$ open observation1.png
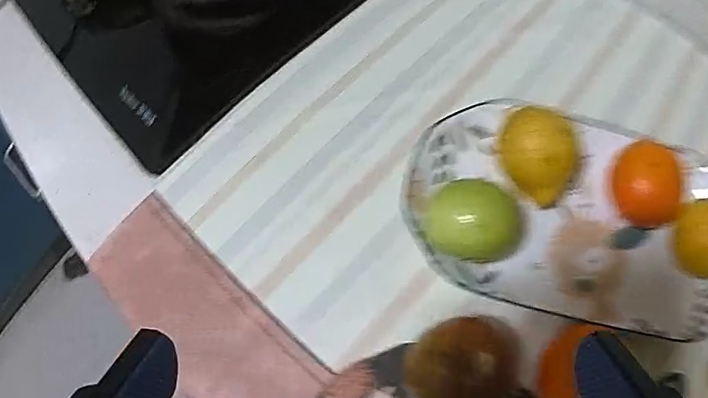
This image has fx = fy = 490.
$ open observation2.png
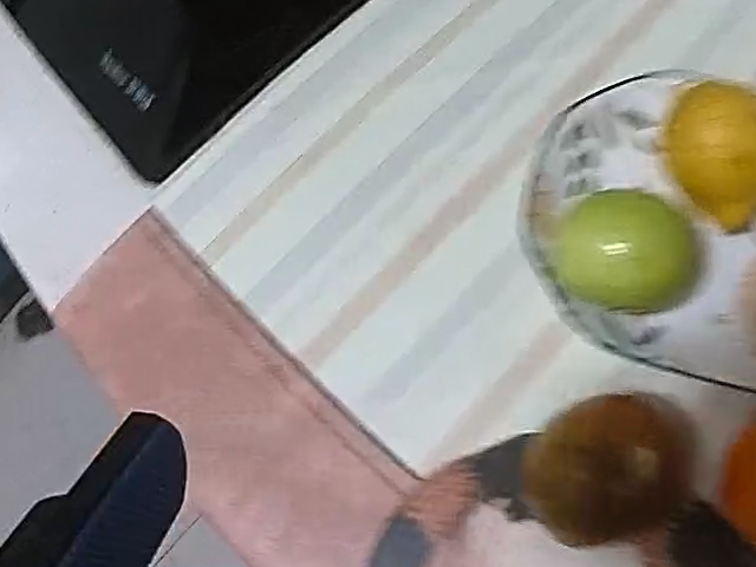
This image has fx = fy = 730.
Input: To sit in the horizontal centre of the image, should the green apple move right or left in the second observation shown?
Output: Left.
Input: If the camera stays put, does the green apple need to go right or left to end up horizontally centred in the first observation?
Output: Left.
